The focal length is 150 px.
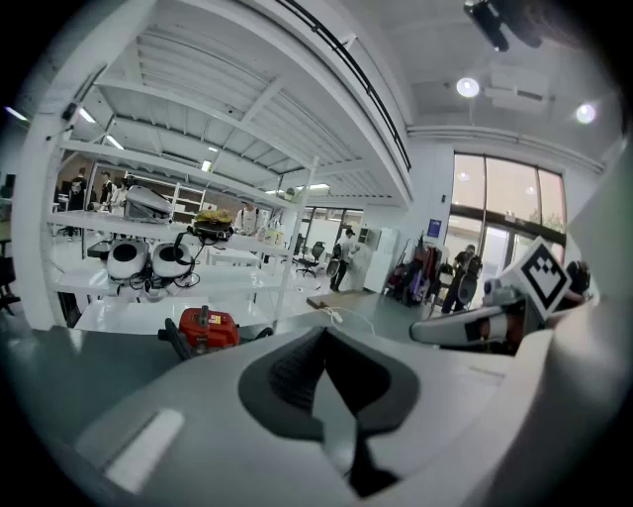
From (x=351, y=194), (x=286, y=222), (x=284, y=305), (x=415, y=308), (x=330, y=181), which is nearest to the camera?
(x=284, y=305)

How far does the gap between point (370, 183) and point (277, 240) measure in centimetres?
311.0

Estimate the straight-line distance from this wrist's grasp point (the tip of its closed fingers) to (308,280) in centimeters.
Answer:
405.0

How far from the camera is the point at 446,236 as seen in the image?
10.374 ft

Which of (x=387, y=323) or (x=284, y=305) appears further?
(x=284, y=305)

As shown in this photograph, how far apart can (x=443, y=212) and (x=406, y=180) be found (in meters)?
1.31

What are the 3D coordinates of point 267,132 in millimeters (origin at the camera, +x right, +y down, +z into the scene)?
(-932, -2134, 2124)

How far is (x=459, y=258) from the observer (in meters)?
2.12

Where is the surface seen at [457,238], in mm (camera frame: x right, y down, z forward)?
(3486, -388, 3012)

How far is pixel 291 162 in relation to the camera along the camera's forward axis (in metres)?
1.34

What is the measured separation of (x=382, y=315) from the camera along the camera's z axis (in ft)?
7.16

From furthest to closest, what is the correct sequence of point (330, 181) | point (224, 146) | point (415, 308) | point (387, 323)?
1. point (330, 181)
2. point (415, 308)
3. point (387, 323)
4. point (224, 146)

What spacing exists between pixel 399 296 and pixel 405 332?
5.321 feet

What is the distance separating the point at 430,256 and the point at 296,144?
3.68 meters

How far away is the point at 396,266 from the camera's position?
358.0 cm

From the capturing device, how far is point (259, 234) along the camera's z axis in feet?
4.96

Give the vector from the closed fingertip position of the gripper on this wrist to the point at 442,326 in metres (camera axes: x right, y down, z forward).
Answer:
(0.114, 0.020, 0.006)

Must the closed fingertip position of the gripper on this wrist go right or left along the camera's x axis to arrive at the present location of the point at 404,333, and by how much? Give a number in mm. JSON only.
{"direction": "right", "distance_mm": 1094}

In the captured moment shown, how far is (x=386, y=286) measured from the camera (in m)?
3.51

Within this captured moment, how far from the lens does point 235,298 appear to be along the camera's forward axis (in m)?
1.75

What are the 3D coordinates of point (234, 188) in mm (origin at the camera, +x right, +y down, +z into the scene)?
(-597, -452, 911)

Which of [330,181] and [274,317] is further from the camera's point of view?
[330,181]

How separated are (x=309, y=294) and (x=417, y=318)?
2.15 m

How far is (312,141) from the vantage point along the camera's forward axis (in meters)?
2.33

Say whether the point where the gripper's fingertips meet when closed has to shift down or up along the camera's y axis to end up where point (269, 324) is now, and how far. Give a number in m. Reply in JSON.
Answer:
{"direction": "down", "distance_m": 0.633}

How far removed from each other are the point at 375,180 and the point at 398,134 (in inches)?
48.53

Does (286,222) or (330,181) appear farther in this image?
(286,222)
